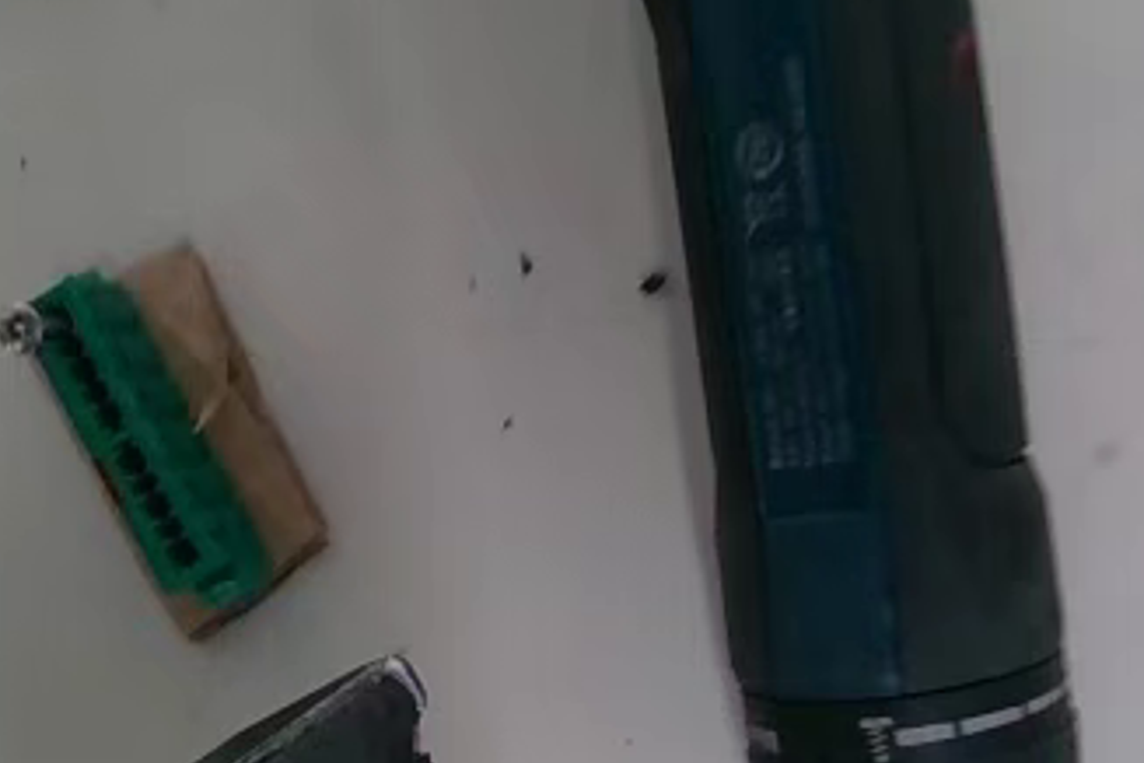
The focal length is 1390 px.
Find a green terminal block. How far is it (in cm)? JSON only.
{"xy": [183, 509], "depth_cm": 17.2}
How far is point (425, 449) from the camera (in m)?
0.178
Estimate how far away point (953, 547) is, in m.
0.137
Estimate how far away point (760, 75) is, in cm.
13.2
